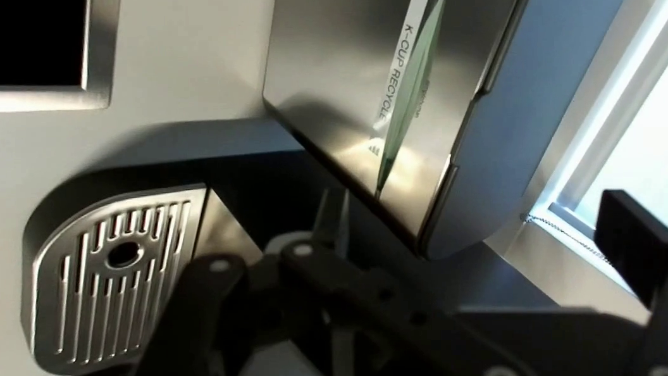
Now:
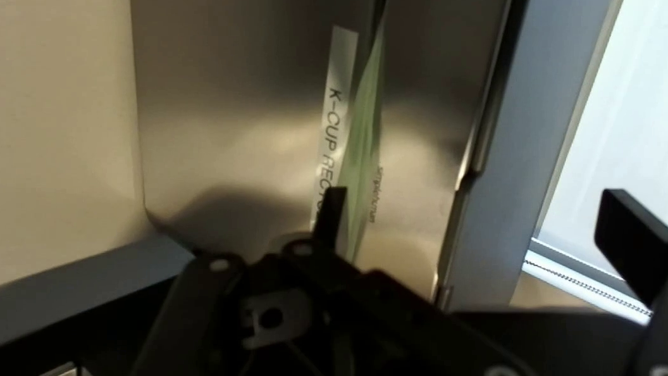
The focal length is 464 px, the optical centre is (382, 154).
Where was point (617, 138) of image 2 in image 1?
out of view
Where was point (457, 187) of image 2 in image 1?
[472, 99]
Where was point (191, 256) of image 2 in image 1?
[284, 141]
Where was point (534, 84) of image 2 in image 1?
[540, 43]
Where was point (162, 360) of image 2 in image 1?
on the gripper
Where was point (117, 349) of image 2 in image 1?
[230, 185]
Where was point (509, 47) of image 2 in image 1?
[520, 12]
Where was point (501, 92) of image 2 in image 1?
[510, 41]
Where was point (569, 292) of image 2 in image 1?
[590, 265]
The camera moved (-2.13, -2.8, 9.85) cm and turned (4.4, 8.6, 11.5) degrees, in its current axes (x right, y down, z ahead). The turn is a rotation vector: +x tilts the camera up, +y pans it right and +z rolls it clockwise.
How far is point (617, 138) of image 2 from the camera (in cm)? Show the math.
Same point in image 1: out of view, so can't triangulate
Depth by eye ≈ 73.9 cm
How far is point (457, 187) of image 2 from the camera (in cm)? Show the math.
Same point in image 1: (472, 99)
Lens distortion: small
Without the rotation = (472, 99) rotated by (-4.4, -8.6, -11.5) degrees = (392, 126)
Shift in x = 392 - 457 = -65 px
Pixels from centre = 392 - 382 = 10 px
Depth = (focal length * move right - pixels from centre * move ahead) / shift = (464 * (-2.13) - 10 * 9.85) / (-65) = (-988.32 - 98.5) / (-65) = -1086.82 / (-65) = 16.7 cm
